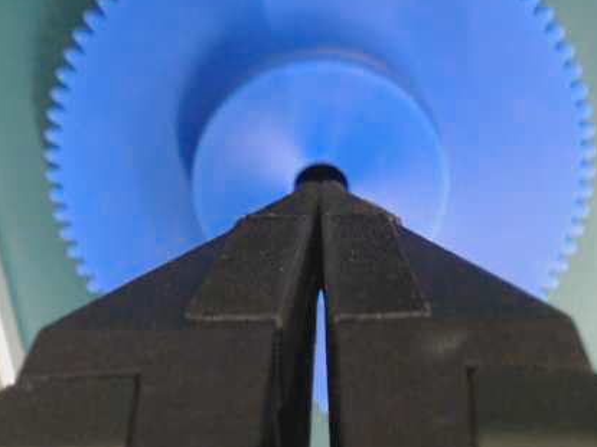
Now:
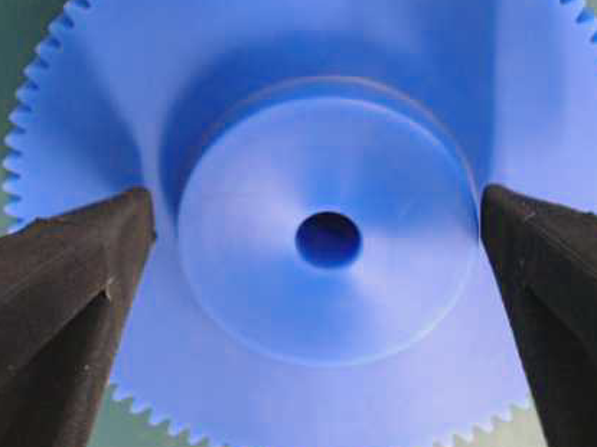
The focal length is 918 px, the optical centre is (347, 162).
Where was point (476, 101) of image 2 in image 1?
[440, 67]
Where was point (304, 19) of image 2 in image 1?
[294, 1]
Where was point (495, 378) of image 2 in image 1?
hidden
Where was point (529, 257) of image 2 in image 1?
on the gripper
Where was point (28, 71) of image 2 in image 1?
[67, 56]
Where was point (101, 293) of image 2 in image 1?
on the gripper
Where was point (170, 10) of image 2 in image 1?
out of view
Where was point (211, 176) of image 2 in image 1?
[220, 134]
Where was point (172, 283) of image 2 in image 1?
[189, 236]
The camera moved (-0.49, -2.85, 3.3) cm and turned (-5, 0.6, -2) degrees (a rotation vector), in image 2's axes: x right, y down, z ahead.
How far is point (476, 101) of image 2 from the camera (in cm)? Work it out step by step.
Match in image 1: (440, 67)
Lens distortion: small
Corrected for the turn = (440, 67) rotated by (5, -0.6, 2) degrees = (436, -12)
Shift in y = -12 - 101 = -113 px
Pixels from centre = -12 - 162 = -174 px
Depth = (focal length * move down - pixels from centre * move ahead) / shift = (918 * (-2.85) - (-174) * 3.3) / (-113) = (-2616.3 - (-574.2)) / (-113) = -2042.1 / (-113) = 18.1 cm
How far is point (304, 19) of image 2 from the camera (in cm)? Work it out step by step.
Match in image 1: (294, 1)
Lens distortion: small
Corrected for the turn = (294, 1) rotated by (5, -0.6, 2) degrees = (290, -85)
Shift in y = -85 - 19 = -104 px
Pixels from centre = -85 - 162 = -247 px
Depth = (focal length * move down - pixels from centre * move ahead) / shift = (918 * (-2.85) - (-247) * 3.3) / (-104) = (-2616.3 - (-815.1)) / (-104) = -1801.2 / (-104) = 17.3 cm
